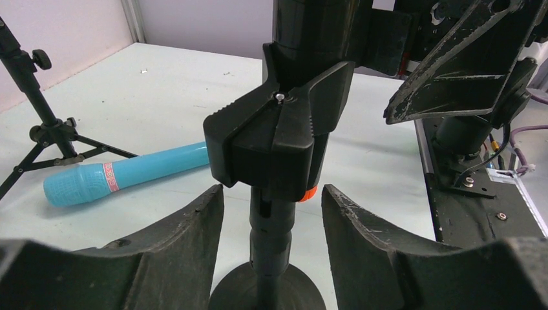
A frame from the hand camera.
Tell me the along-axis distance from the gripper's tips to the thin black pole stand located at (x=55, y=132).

162 mm

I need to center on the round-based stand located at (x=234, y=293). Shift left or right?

left

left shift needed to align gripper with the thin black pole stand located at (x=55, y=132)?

yes

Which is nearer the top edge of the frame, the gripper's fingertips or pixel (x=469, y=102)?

pixel (x=469, y=102)

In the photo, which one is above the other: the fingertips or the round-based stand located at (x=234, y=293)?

the fingertips

